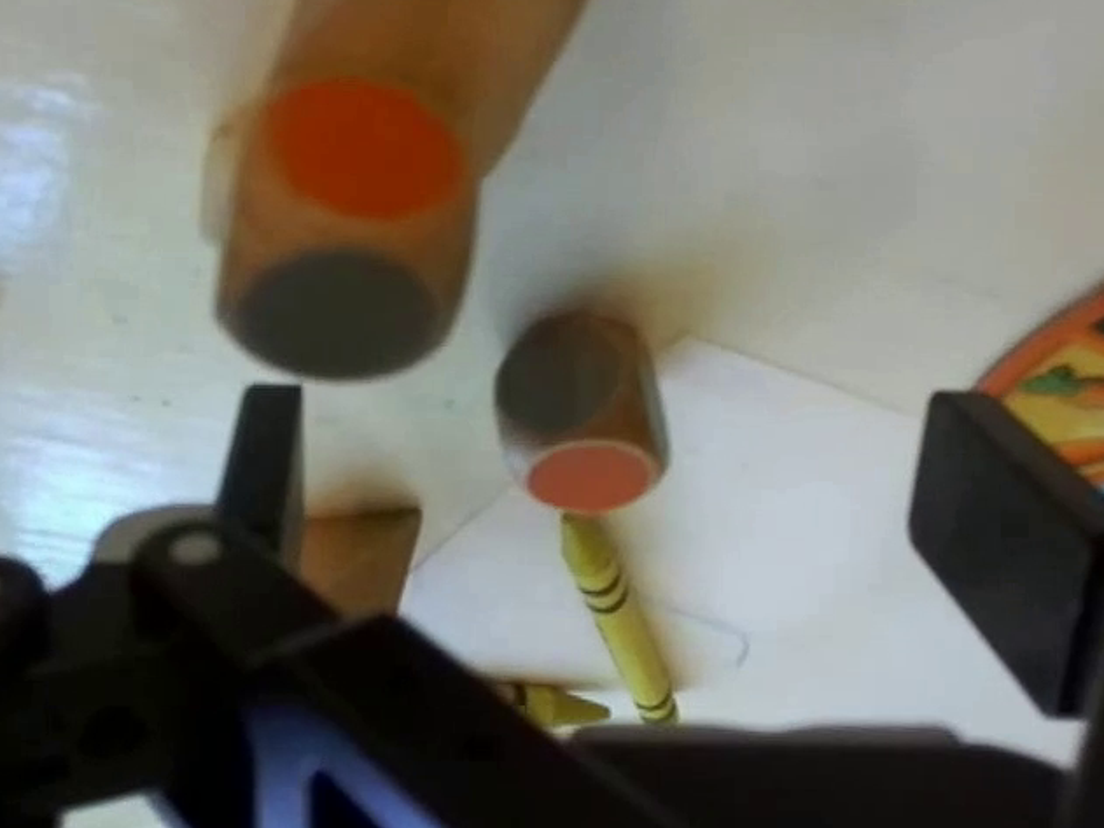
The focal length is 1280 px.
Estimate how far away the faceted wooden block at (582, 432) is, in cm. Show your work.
Physical span ~ 2.6 cm
Opposite edges: (560, 315), (598, 512)
Span in pixels = sqrt((598 - 560)**2 + (512 - 315)**2) = 201 px
Depth = focal length * physical span / span in pixels = 1280 * 2.6 / 201 = 16.6 cm
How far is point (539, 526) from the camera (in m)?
0.21
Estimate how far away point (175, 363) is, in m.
0.18
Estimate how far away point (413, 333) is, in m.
0.10
